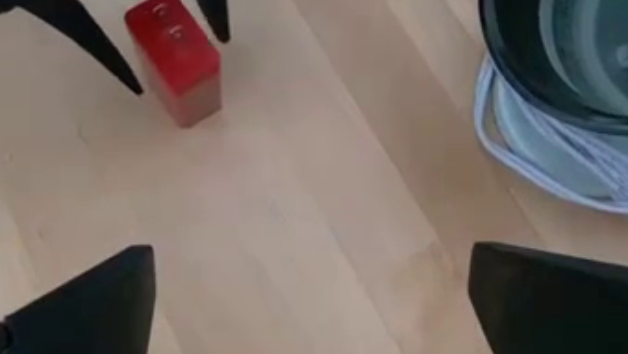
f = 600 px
The block at <176, 62> — depth, in millimetres? Digits only.
273

Quick one: lateral offset from the jaws to the block at <176, 62>, in millimetres?
left 52

